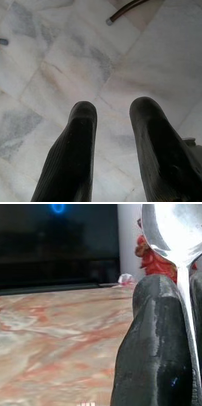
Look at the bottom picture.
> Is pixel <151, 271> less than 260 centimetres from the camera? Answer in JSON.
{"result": true}
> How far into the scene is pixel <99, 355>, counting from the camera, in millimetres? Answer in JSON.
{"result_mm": 508}
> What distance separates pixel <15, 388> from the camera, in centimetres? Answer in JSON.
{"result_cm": 43.7}
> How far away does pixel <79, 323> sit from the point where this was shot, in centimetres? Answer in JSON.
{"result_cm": 67.0}
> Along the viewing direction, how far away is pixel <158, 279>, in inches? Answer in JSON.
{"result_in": 3.5}
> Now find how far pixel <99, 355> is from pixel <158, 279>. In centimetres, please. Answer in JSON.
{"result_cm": 43.0}
